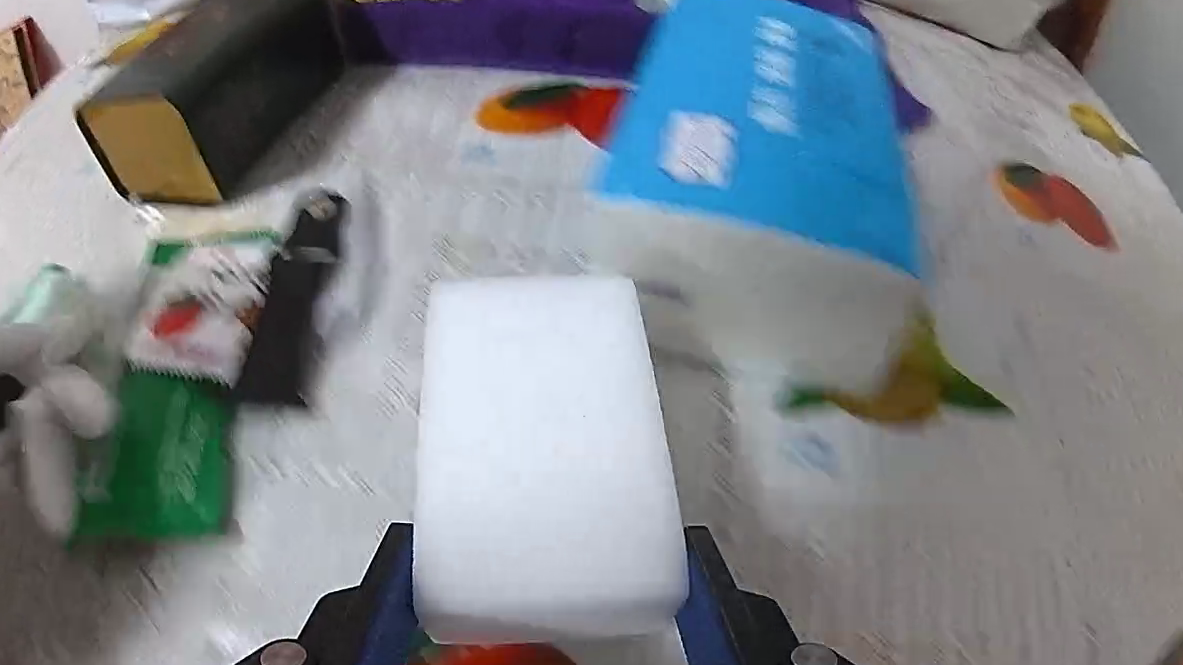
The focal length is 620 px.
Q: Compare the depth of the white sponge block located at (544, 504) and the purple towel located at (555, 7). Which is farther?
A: the purple towel
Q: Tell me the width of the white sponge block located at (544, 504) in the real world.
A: about 4.9 centimeters
